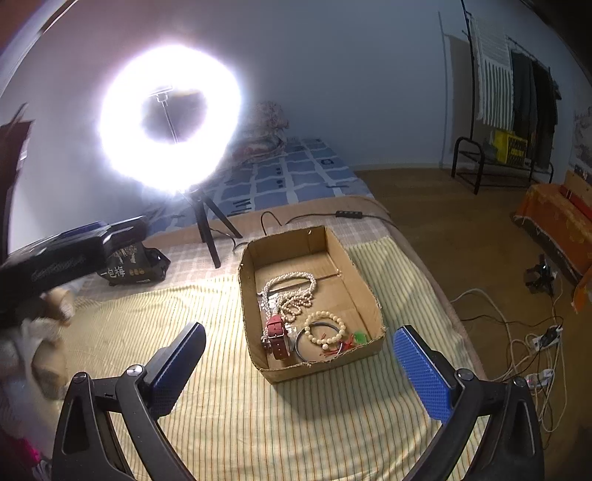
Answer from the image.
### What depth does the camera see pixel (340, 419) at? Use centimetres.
roughly 22.9 centimetres

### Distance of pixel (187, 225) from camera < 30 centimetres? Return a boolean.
false

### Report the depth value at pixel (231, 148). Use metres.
roughly 1.069 metres

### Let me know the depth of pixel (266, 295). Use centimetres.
roughly 39.2 centimetres

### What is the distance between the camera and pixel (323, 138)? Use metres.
roughly 1.559 metres

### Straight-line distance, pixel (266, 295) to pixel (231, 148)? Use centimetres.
roughly 97.5 centimetres

